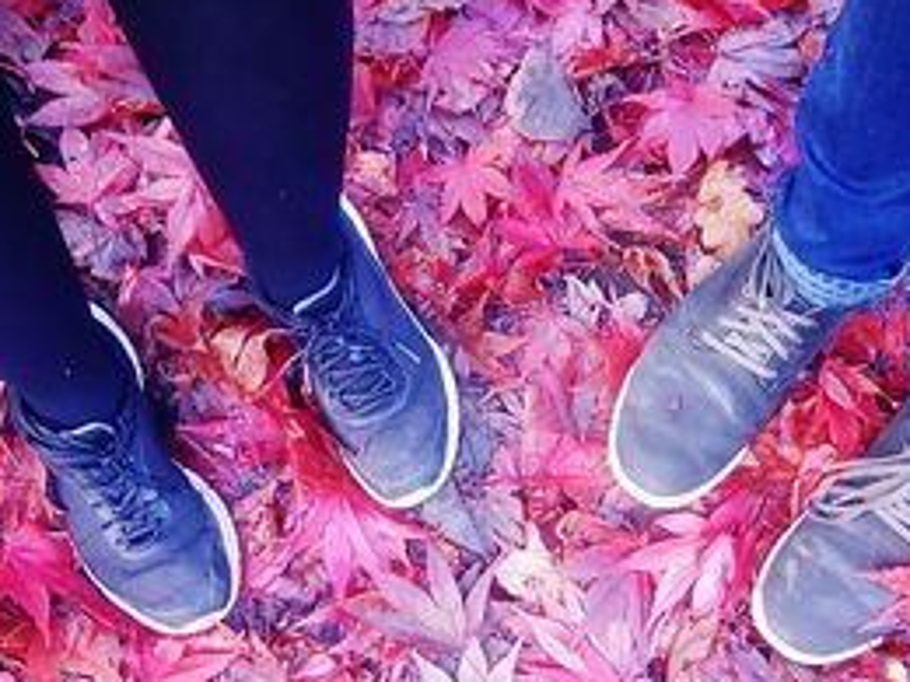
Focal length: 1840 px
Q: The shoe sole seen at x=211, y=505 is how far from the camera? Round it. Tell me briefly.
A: It's about 4 ft away.
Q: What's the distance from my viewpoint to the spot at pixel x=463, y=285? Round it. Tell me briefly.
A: Close to 5 ft.
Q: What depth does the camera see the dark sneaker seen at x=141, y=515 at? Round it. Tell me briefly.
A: Roughly 4 ft from the viewpoint.
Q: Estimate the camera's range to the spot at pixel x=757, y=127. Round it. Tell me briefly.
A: Maybe 5 ft.
